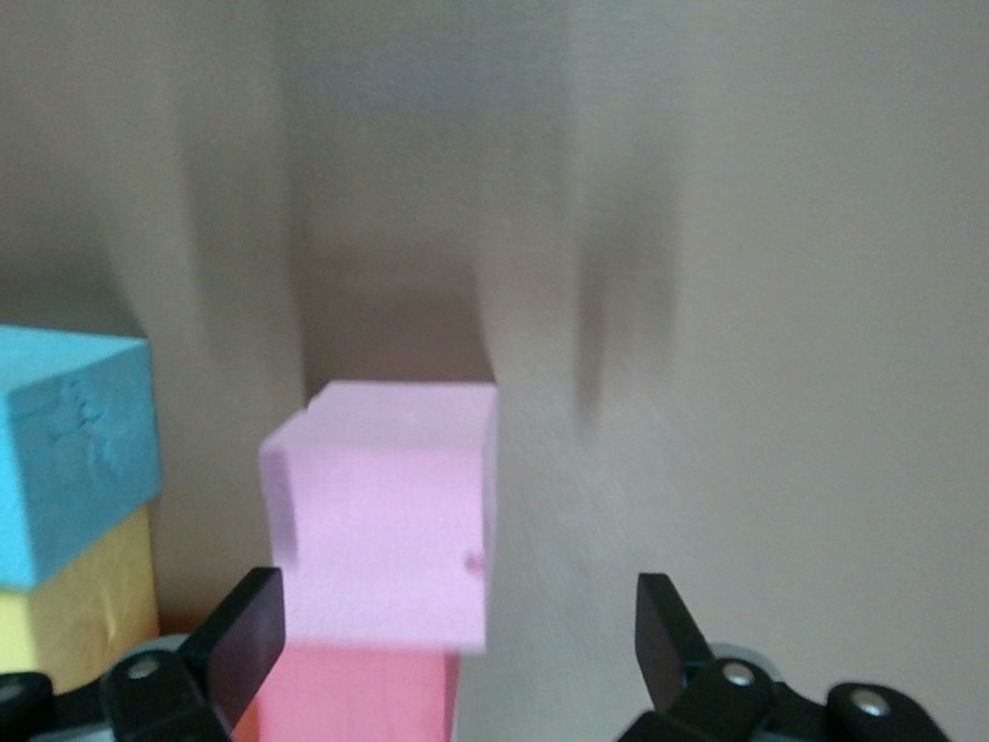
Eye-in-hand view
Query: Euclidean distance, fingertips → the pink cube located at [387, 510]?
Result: about 3.5 centimeters
